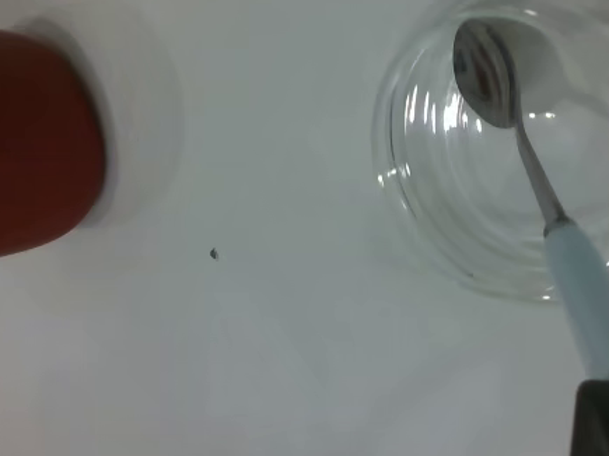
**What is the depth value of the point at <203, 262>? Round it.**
~0.33 m.

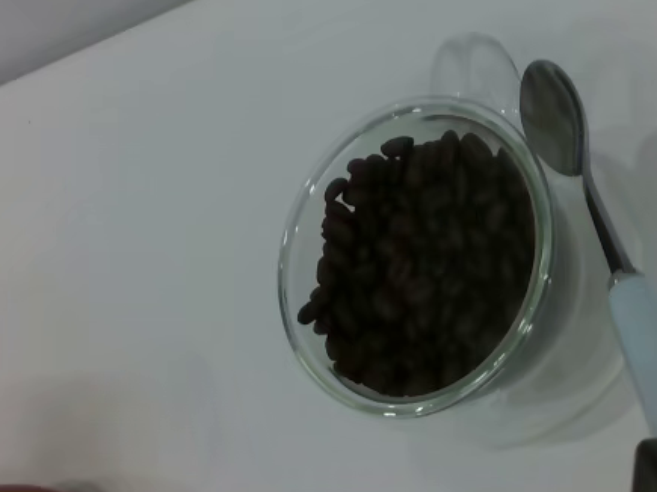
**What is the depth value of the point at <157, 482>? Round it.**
~0.38 m.

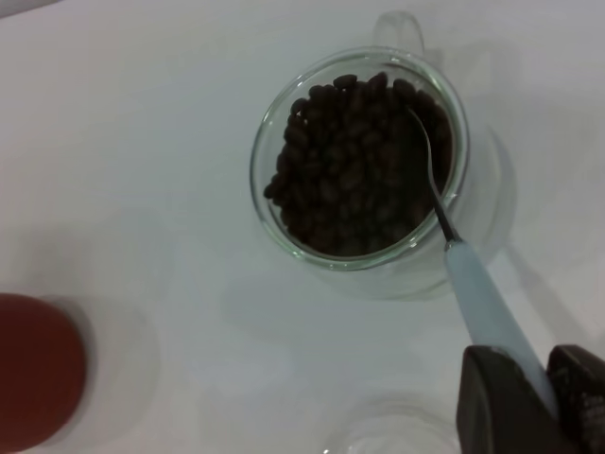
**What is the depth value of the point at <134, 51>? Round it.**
~0.39 m.

